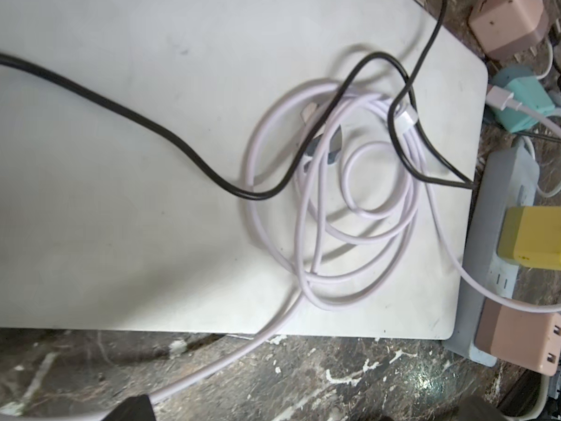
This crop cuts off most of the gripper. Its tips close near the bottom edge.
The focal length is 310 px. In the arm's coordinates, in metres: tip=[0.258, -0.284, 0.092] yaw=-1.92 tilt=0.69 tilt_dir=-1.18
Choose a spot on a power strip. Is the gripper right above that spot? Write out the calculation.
Power strip: pixel (497, 184)
Spot straight below the gripper: (219, 333)
Offset right in the image ≈ 0.236 m
Offset up in the image ≈ 0.086 m
Image right, in the arm's axes = (cos(yaw), sin(yaw)) = (cos(-1.92), sin(-1.92)) = (-0.342, -0.940)
Image up, in the arm's axes = (-sin(yaw), cos(yaw)) = (0.940, -0.342)
Move = offset right * image right + offset up * image up = 0.236 * (-0.342, -0.940) + 0.086 * (0.940, -0.342) = (0.000, -0.251) m
New position = tip + move = (0.258, -0.284) + (0.000, -0.251) = (0.258, -0.535) m
Length of the move = sqrt(0.000^2 + (-0.251)^2) = 0.251 m
Lined up (within 0.02 m)? 0.251 >= 0.02, so no
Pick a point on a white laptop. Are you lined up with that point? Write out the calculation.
White laptop: pixel (150, 150)
Spot straight below the gripper: (219, 333)
Offset right in the image ≈ -0.035 m
Offset up in the image ≈ 0.083 m
Image right, in the arm's axes = (cos(yaw), sin(yaw)) = (cos(-1.92), sin(-1.92)) = (-0.342, -0.940)
Image up, in the arm's axes = (-sin(yaw), cos(yaw)) = (0.940, -0.342)
Move = offset right * image right + offset up * image up = -0.035 * (-0.342, -0.940) + 0.083 * (0.940, -0.342) = (0.090, 0.005) m
New position = tip + move = (0.258, -0.284) + (0.090, 0.005) = (0.348, -0.279) m
Length of the move = sqrt(0.090^2 + 0.005^2) = 0.090 m
Lined up (within 0.02 m)? 0.090 >= 0.02, so no
